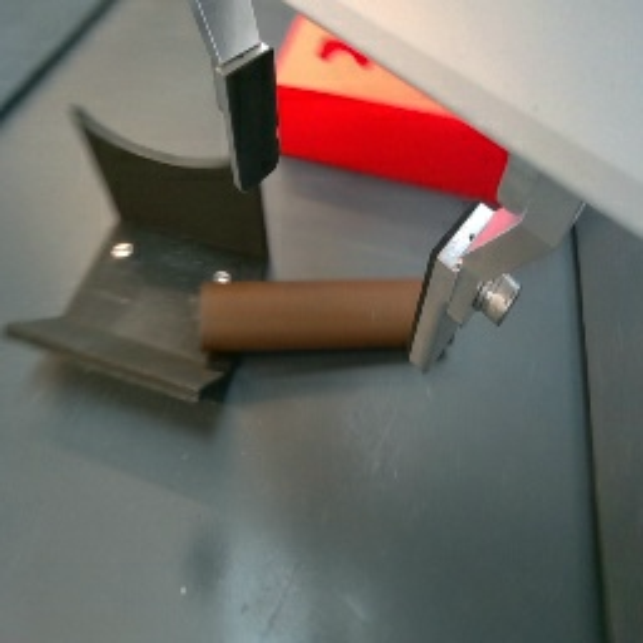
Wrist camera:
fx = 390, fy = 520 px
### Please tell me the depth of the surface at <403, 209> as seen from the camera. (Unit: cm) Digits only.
30.0

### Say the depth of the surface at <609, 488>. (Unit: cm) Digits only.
19.8

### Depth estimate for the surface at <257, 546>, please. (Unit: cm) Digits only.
20.0

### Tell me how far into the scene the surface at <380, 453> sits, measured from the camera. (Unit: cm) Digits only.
21.9

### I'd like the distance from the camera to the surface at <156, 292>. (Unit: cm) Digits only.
26.1

